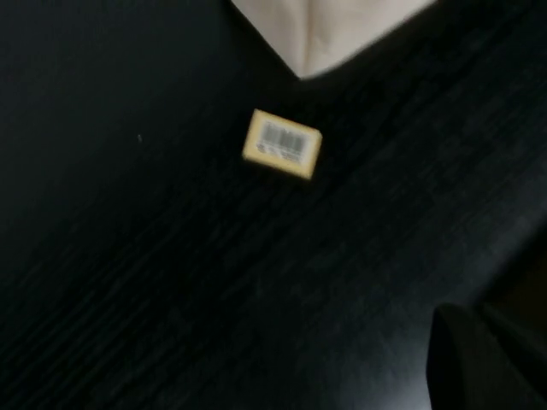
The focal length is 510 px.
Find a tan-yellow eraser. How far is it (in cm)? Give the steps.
Location: (282, 144)
Endpoints: (248, 133), (317, 155)
Size in pixels = √((317 − 248)² + (155 − 133)²) = 72 px
Physical size ≈ 3.7 cm
Depth = focal length × physical size ÷ size in pixels = 510 × 3.7 ÷ 72 = 26.2 cm
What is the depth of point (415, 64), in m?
0.271
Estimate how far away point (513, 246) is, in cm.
27.1
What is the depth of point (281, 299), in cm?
26.1
